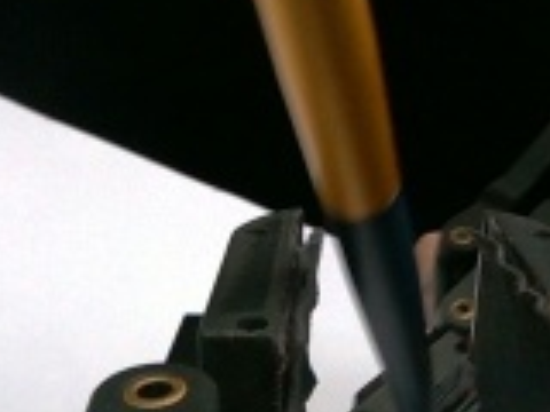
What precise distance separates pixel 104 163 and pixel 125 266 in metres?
0.114

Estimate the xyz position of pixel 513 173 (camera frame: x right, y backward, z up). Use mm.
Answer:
(63, -195, 9)

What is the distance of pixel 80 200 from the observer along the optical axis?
0.453 metres

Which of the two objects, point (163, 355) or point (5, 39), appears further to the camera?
point (5, 39)

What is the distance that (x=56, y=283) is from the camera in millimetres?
377

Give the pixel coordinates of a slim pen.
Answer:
[335,111]

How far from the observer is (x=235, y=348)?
7.6cm

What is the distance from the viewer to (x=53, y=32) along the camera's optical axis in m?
0.849

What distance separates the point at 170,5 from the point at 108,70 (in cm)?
10.7

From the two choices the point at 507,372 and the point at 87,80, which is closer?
the point at 507,372

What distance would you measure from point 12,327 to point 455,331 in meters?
0.240

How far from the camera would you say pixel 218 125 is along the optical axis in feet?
2.461

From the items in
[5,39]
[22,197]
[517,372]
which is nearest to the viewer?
[517,372]

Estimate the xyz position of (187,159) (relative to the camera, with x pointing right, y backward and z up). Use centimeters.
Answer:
(-8.8, -77.6, 4.6)

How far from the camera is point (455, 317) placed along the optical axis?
0.538ft

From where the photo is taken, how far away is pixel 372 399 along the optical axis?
0.141m

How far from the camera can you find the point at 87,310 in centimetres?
36.7

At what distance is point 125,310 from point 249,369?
0.310m
